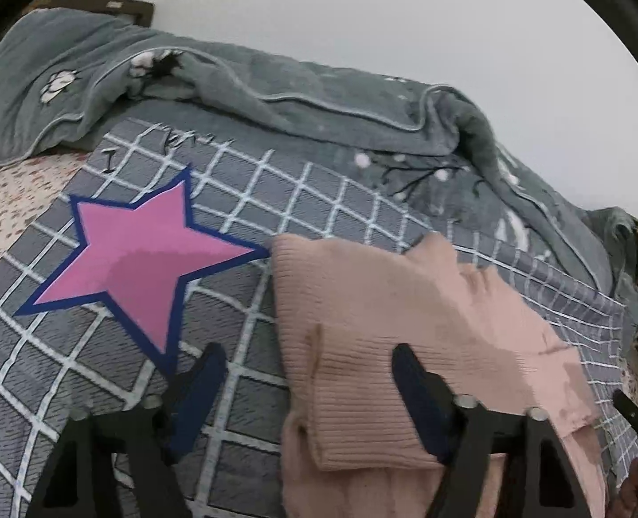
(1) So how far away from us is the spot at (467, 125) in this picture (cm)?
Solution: 31
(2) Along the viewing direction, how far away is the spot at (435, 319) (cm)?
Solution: 18
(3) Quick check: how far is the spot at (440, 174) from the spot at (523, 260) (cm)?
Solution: 19
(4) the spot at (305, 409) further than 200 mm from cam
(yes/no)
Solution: no
